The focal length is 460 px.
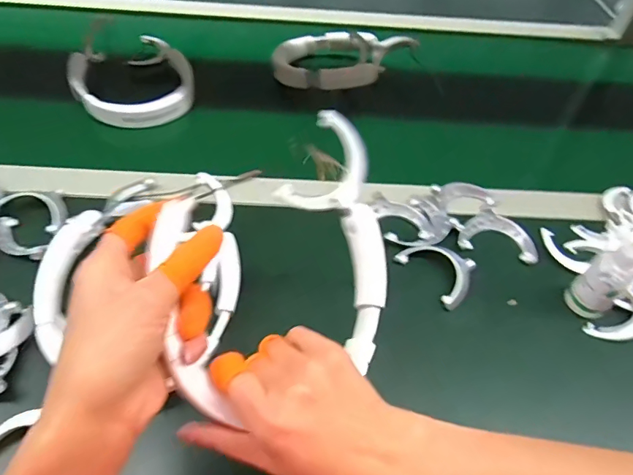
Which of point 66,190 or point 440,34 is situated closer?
point 66,190

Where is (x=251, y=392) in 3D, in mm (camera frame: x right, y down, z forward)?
(-33, 78, 232)

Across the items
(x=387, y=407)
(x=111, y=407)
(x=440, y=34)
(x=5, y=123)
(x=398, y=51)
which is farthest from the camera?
(x=440, y=34)

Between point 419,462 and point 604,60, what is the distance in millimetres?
862

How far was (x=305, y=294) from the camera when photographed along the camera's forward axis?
0.430 m

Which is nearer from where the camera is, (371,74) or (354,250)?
(354,250)

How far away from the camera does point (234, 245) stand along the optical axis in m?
0.409

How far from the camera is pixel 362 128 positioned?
71.1 cm

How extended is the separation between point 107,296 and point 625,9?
965mm

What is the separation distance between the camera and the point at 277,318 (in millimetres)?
424

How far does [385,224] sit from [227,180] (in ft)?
0.587

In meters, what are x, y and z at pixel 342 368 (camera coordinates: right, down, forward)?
(0.014, 0.073, 0.255)

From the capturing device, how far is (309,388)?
0.236 meters

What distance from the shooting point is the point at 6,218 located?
1.500ft

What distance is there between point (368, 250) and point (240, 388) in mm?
140

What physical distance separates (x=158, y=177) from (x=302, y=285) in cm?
20.5

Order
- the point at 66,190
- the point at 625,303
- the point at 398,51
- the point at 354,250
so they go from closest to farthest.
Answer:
the point at 354,250, the point at 625,303, the point at 66,190, the point at 398,51

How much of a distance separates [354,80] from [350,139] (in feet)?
1.065

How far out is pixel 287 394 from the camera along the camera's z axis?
0.765 feet

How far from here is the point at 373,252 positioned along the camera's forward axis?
0.329m

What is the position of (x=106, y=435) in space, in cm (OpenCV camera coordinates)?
(-9.4, 8.8, 20.6)

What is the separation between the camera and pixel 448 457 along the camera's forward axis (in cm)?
24.9

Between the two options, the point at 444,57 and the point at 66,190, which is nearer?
the point at 66,190
